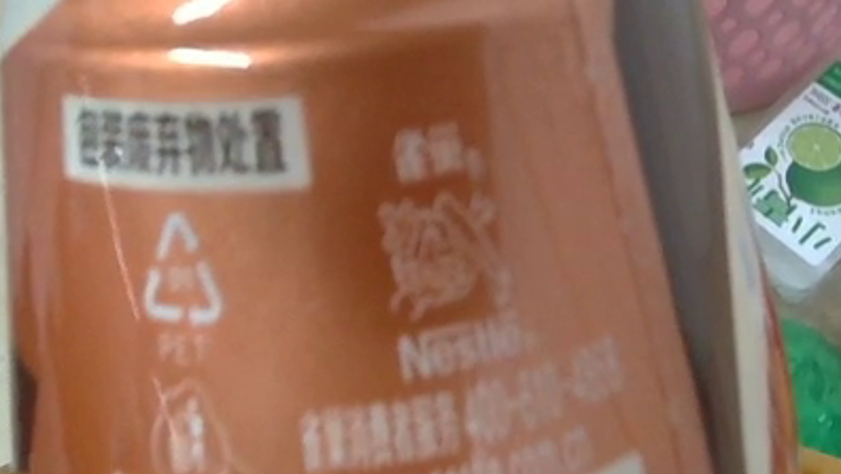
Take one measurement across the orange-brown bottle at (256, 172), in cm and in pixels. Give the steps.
True size ≈ 4.0 cm
Edges: (7, 188), (636, 150)
Size in the image = √((636 - 7)² + (188 - 150)²) = 630 px
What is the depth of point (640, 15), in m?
0.05
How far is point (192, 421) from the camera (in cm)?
4.7
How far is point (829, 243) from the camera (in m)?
0.32
